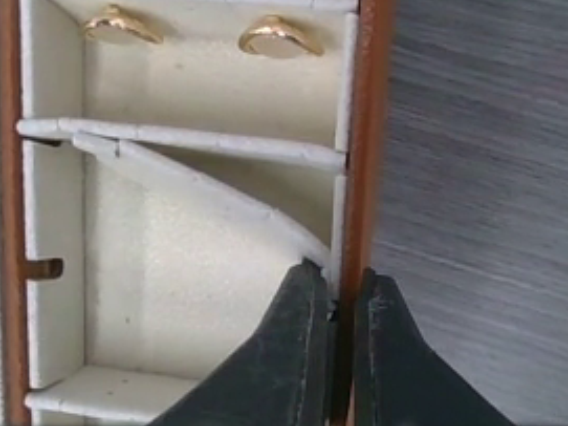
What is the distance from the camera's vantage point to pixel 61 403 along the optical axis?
0.153 meters

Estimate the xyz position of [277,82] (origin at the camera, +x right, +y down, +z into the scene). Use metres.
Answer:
(-0.001, -0.022, 0.140)

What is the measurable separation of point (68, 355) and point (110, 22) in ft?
0.209

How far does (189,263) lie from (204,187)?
21 mm

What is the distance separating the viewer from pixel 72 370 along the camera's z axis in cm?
16.2

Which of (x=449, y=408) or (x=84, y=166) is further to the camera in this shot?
(x=84, y=166)

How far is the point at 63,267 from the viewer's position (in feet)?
0.506

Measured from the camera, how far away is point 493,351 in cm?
30.2

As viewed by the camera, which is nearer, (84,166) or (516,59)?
(84,166)

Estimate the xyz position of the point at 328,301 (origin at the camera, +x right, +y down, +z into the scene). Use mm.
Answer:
(7, 13, 127)

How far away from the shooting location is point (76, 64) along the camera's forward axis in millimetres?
147

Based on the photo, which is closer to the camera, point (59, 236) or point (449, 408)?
point (449, 408)

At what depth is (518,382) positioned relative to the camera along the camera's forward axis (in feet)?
0.982

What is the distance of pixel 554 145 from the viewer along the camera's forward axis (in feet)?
0.945

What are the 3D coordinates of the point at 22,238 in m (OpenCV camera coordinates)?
(-0.044, 0.004, 0.145)

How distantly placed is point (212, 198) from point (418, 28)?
185mm

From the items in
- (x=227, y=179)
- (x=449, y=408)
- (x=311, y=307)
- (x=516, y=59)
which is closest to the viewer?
(x=449, y=408)

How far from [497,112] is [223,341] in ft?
0.573

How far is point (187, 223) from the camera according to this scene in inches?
5.99

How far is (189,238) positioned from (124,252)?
0.014m

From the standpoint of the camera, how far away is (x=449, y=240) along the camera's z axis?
30.4 cm

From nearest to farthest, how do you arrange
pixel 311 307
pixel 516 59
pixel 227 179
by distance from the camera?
pixel 311 307 → pixel 227 179 → pixel 516 59

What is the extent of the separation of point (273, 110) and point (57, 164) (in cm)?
3.9
